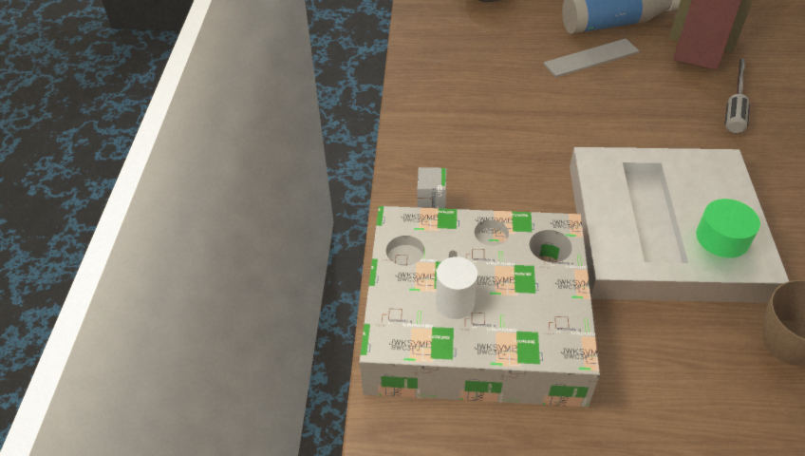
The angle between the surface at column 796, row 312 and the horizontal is 74 deg.
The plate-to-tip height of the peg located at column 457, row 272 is 4.3 centimeters.
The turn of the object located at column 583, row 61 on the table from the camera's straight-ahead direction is 68 deg.
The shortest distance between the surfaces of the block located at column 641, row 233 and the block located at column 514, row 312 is 1.1 centimeters.
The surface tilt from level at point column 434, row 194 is 89 deg.
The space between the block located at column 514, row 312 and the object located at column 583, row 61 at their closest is 28.3 centimeters.
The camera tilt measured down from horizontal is 49 deg.
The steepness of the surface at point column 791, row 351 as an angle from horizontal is 80 deg.
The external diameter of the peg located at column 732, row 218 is 5.1 centimeters.
